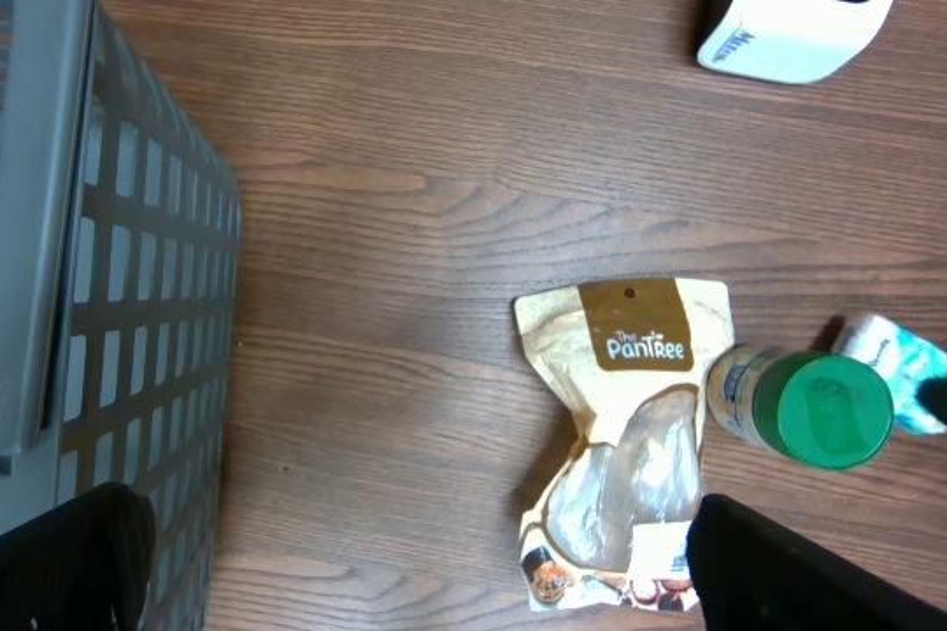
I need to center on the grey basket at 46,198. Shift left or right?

Left, that's it.

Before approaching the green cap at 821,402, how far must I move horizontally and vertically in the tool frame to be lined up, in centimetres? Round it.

The sideways and vertical offset from the gripper's axis to the green cap at 821,402 is 23 centimetres to the right and 11 centimetres down.

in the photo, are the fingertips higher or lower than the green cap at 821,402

In the photo, the fingertips appear lower than the green cap at 821,402.

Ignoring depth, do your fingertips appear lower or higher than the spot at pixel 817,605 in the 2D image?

In the 2D image, the fingertips appear higher than the spot at pixel 817,605.

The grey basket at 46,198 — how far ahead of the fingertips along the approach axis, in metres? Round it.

Approx. 0.06 metres.

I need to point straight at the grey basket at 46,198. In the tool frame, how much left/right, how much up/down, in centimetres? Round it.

It's 8 centimetres to the left and 4 centimetres up.

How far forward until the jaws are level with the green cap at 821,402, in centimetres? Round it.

Close to 20 centimetres.

